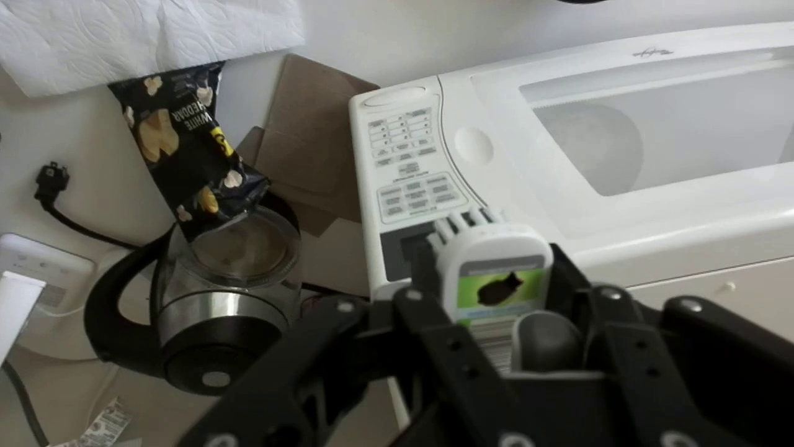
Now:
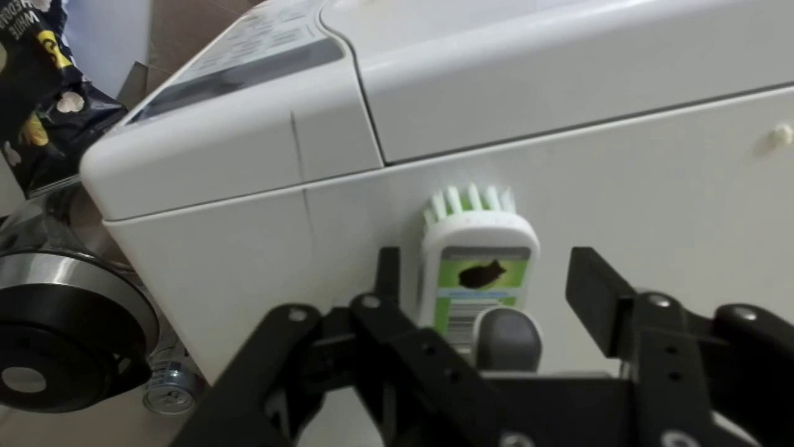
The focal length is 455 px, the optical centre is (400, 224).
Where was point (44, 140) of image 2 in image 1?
[216, 208]
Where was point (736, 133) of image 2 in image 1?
[706, 286]
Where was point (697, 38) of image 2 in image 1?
[694, 252]
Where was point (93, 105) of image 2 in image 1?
[247, 179]
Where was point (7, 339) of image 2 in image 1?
[208, 355]
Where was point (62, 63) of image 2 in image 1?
[229, 152]
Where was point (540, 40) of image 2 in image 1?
[619, 256]
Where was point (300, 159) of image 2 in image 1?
hidden
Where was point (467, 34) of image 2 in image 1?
[582, 250]
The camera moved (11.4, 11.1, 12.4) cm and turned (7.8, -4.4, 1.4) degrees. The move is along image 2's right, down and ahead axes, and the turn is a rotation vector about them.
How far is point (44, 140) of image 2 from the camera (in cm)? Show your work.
Match in image 1: (216, 208)
Lens distortion: small
Corrected for the turn = (216, 208) rotated by (-7.8, 4.4, -1.4) degrees = (255, 274)
Disparity in x = 255 − 44 = 211 px
Pixels from centre = 255 − 400 = -145 px
Depth = (focal length × move right − pixels from centre × move ahead) / disparity = (455 × 11.4 − (-145) × 12.4) / 211 = (5187 − (-1798)) / 211 = 6985 / 211 = 33.1 cm
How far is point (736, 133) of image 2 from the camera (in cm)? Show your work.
Match in image 1: (706, 286)
Lens distortion: small
Corrected for the turn = (706, 286) rotated by (-7.8, 4.4, -1.4) degrees = (772, 348)
Disparity in y = 348 − 133 = 215 px
Pixels from centre = 348 − 224 = 124 px
Depth = (focal length × move down − pixels from centre × move ahead) / disparity = (455 × 11.1 − 124 × 12.4) / 215 = (5050.5 − 1537.6) / 215 = 3512.9 / 215 = 16.3 cm
